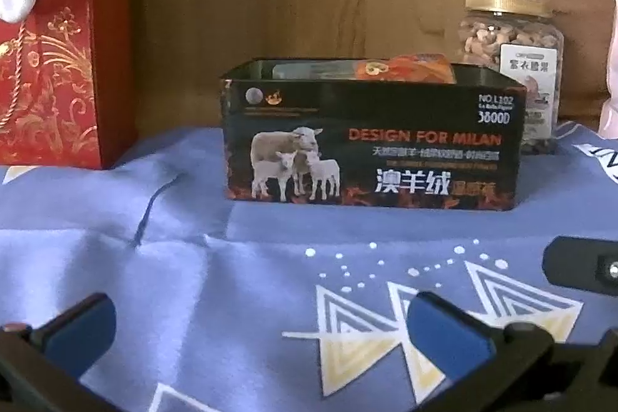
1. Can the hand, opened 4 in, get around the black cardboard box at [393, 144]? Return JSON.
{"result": true}
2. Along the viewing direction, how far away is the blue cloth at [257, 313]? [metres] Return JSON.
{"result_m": 0.209}
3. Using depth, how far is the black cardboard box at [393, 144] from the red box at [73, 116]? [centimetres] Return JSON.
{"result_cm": 25.9}
